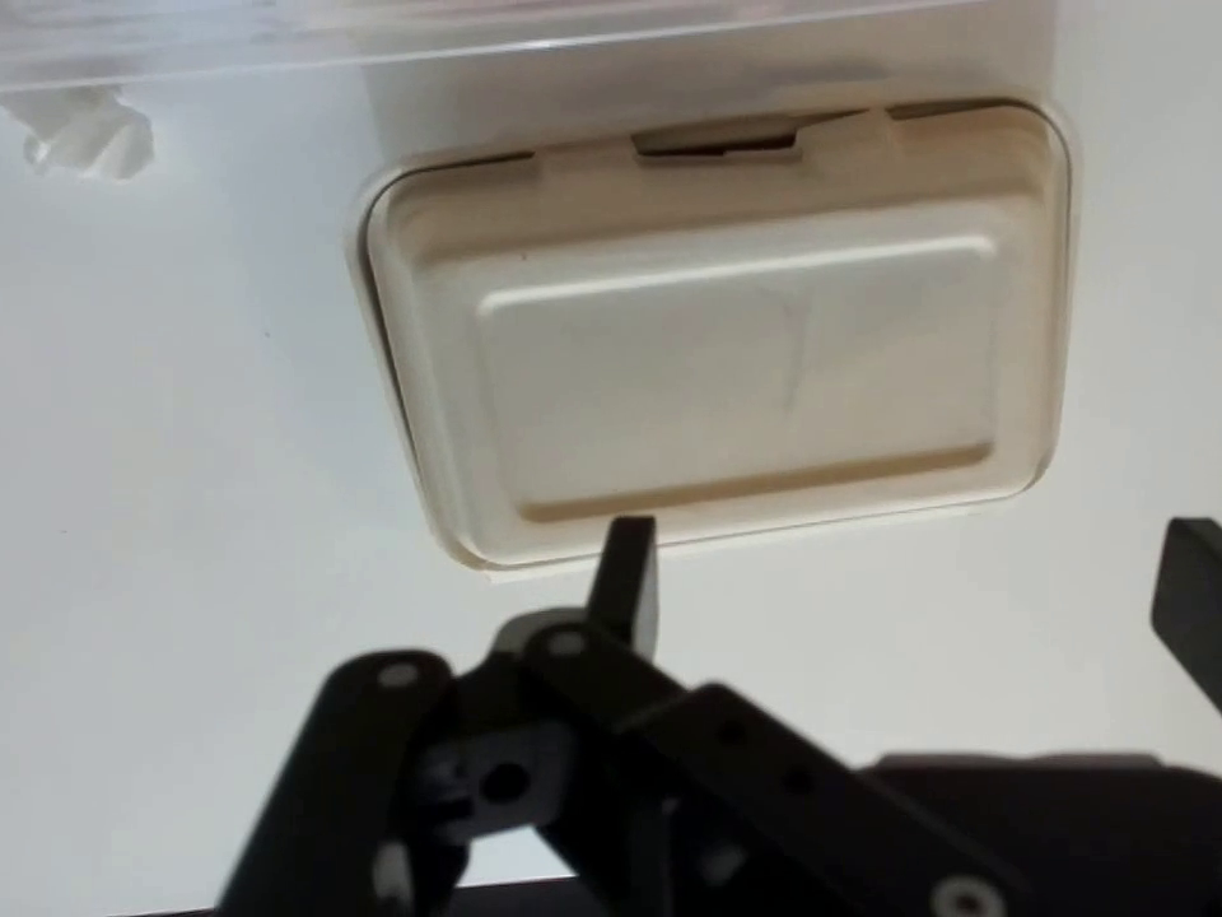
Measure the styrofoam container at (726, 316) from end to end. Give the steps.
Real size ~ 22.4 cm
Endpoints: (391, 376), (1065, 282)
Size in the image = sqrt((1065 - 391)**2 + (376 - 282)**2) = 681 px
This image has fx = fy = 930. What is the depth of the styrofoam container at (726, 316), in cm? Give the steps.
Distance from the camera = focal length * real size / size in the image = 930 * 22.4 / 681 = 30.6 cm
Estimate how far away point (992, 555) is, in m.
0.434
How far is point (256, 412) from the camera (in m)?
0.360
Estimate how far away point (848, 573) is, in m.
0.430
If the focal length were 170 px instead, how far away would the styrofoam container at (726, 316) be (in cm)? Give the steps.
Distance from the camera = focal length * real size / size in the image = 170 * 22.4 / 681 = 5.6 cm
